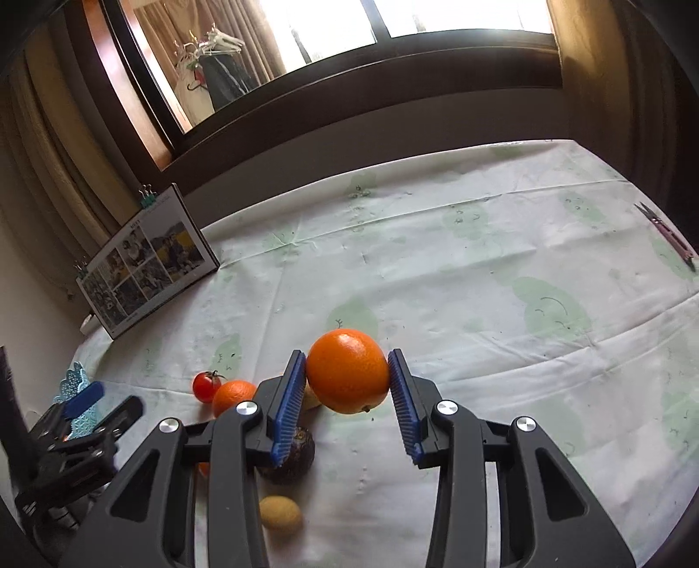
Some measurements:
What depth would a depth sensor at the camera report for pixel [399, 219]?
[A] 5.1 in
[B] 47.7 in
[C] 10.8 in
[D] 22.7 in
C

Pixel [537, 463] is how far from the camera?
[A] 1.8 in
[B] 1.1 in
A

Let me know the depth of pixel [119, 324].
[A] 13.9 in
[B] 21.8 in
A

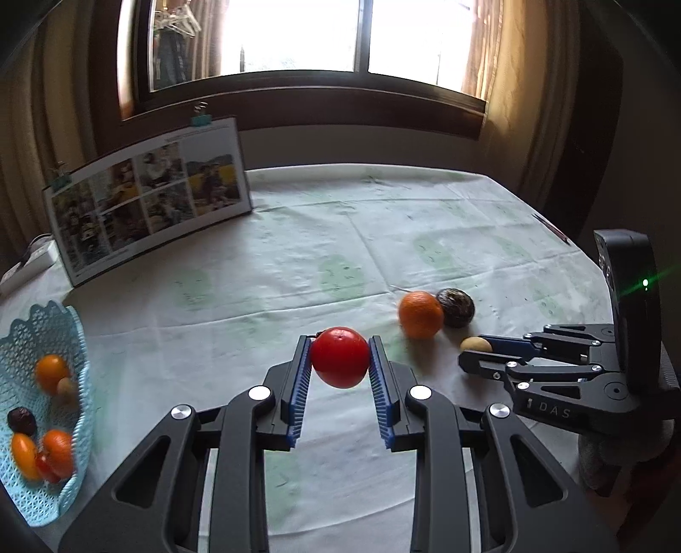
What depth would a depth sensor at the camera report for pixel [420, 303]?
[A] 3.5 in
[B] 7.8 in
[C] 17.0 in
B

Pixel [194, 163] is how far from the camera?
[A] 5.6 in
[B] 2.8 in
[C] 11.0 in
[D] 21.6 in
C

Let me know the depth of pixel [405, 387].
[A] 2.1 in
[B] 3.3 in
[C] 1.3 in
B

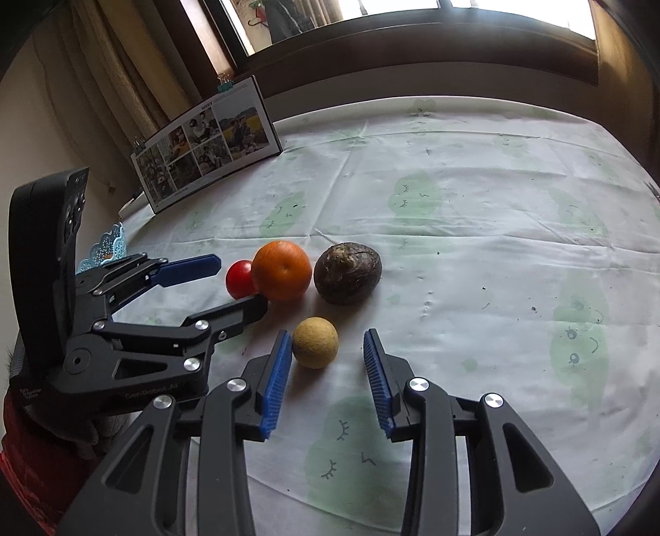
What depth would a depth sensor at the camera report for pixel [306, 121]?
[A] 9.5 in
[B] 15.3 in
B

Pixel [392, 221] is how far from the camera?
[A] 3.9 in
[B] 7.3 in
B

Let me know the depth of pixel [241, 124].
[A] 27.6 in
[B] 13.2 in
B

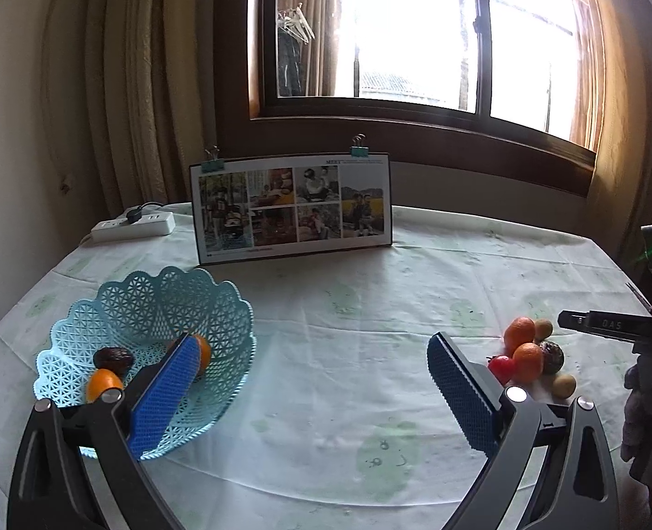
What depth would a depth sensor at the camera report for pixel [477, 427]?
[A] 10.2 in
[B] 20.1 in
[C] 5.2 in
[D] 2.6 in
D

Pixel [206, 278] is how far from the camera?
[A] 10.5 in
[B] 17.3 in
A

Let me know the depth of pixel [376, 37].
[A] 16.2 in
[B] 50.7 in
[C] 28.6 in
C

